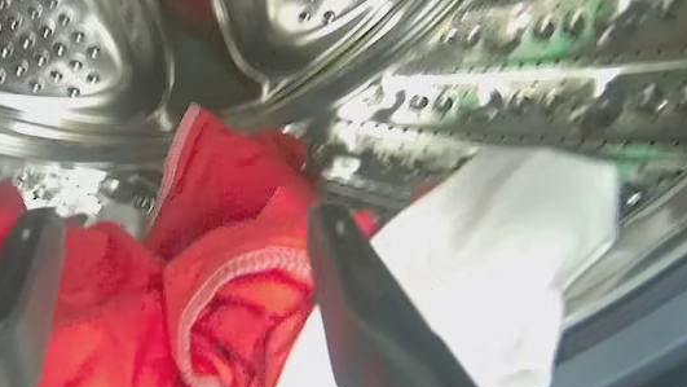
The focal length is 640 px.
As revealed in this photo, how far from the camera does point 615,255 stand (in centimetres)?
18.6

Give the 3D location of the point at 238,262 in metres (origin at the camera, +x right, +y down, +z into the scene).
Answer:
(-0.027, 0.018, 0.164)

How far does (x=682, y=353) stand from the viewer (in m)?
0.170

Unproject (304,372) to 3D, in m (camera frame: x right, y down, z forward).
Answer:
(-0.010, 0.042, 0.155)

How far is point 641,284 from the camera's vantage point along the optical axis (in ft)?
0.593

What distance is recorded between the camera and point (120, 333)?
0.157 m

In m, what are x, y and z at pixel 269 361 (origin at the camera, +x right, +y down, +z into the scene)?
(-0.018, 0.040, 0.157)

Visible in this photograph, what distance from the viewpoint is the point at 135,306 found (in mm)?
163

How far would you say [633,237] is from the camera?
187 mm

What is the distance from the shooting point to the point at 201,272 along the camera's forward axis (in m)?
0.165

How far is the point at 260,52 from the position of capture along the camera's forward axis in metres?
0.372

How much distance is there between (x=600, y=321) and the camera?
0.600ft
